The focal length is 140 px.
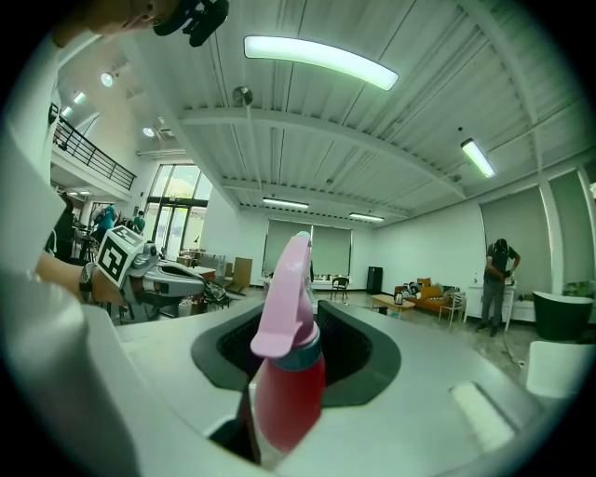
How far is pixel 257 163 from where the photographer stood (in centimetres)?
246.7

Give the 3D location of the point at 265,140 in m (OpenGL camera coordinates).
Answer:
(-0.502, 1.472, -1.974)

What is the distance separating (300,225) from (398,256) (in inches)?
151.77

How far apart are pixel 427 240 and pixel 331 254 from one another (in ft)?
11.347

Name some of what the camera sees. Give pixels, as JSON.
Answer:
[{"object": "bottle", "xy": [288, 391]}]

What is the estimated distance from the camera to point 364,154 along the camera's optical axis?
203.5 cm

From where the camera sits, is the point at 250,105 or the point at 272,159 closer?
the point at 250,105

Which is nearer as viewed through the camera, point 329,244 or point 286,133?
point 286,133

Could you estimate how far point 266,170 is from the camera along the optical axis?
2809 mm

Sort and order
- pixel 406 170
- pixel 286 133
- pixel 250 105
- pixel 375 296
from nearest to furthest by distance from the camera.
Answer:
1. pixel 250 105
2. pixel 286 133
3. pixel 406 170
4. pixel 375 296

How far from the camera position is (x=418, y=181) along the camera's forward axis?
7.787 feet

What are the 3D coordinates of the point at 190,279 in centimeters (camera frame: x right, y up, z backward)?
(-19.3, -8.4, -21.1)

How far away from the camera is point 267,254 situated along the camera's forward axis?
5.272 meters

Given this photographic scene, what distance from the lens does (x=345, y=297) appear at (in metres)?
4.297

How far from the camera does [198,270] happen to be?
234.6cm

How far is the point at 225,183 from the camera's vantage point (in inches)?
125.07

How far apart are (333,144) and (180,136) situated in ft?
7.761

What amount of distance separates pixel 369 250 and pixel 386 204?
2536mm
